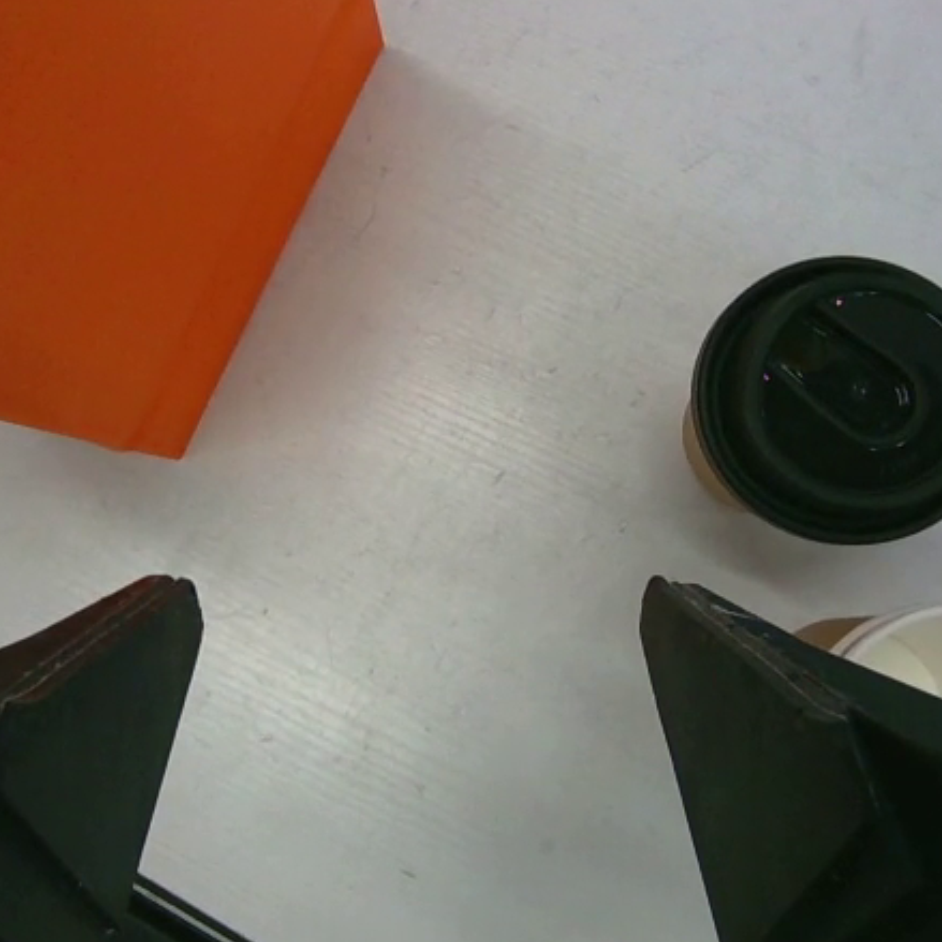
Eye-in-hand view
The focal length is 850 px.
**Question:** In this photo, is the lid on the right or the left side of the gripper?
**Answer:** Right

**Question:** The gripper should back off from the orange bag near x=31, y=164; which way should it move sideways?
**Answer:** Right

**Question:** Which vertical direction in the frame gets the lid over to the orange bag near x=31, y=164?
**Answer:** Up

